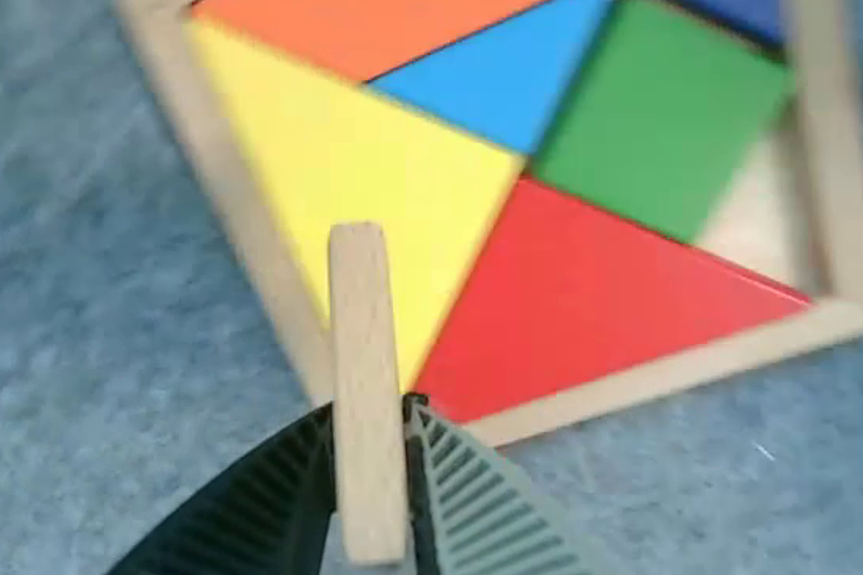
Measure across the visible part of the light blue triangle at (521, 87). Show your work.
Physical span ≈ 2.1 cm
Endpoints: (493, 25), (541, 132)
Span in pixels = √((541 − 493)² + (132 − 25)²) = 117 px
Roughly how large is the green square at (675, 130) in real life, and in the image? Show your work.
Physical span ≈ 3.4 cm
Endpoints: (579, 77), (737, 164)
Span in pixels = √((737 − 579)² + (164 − 77)²) = 180 px
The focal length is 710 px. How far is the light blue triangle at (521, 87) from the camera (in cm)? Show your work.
Depth = focal length × physical span / span in pixels = 710 × 2.1 / 117 = 12.7 cm
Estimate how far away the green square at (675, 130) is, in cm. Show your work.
Depth = focal length × physical span / span in pixels = 710 × 3.4 / 180 = 13.4 cm
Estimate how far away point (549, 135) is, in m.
0.133
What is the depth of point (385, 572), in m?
0.191
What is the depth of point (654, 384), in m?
0.153
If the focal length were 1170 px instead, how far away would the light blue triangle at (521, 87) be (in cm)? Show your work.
Depth = focal length × physical span / span in pixels = 1170 × 2.1 / 117 = 21.0 cm
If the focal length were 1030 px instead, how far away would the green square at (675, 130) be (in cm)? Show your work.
Depth = focal length × physical span / span in pixels = 1030 × 3.4 / 180 = 19.5 cm
